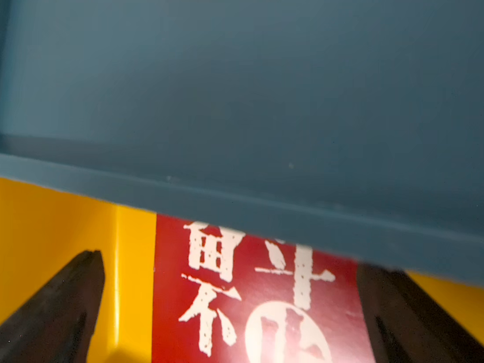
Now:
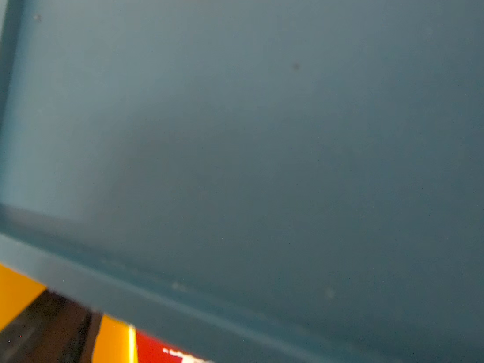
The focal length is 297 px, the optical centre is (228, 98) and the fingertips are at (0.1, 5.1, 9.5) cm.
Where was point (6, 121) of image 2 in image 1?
[6, 59]
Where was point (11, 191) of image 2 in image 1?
[14, 122]
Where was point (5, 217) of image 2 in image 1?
[9, 144]
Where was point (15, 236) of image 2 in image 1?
[22, 155]
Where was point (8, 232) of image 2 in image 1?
[14, 153]
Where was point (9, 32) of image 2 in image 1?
out of view
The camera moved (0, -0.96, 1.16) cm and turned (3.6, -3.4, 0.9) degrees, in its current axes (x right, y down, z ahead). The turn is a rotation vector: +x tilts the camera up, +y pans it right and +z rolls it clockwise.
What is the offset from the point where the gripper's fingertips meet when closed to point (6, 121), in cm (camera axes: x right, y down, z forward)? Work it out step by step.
Match in image 1: (6, 59)
Lens distortion: small, but non-square pixels can throw off triangulation
Estimated depth ≈ 9.2 cm
Right of the camera = (x - centre x) × depth / focal length = (6 - 228) × 9.2 / 297 = -6.9 cm
Down from the camera = (y - centre y) × depth / focal length = (121 - 98) × 9.2 / 297 = 0.7 cm
Offset = (right, down, depth) - fingertips = (-6.9, 0.7, 9.2) - (0.1, 5.1, 9.5) = (-7.0, -4.4, -0.3) cm
Would closing now pinch that exact spot? no
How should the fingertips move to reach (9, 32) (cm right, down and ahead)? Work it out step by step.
Match in image 1: out of view, so can't triangulate
Estimated depth ≈ 9.6 cm
Right of the camera = (x - centre x) × depth / focal length = (9 - 228) × 9.6 / 297 = -7.1 cm
Down from the camera = (y - centre y) × depth / focal length = (32 - 98) × 9.6 / 297 = -2.1 cm
Offset = (right, down, depth) - fingertips = (-7.1, -2.1, 9.6) - (0.1, 5.1, 9.5) = (-7.2, -7.2, 0.1) cm
Would closing now pinch that exact spot? no
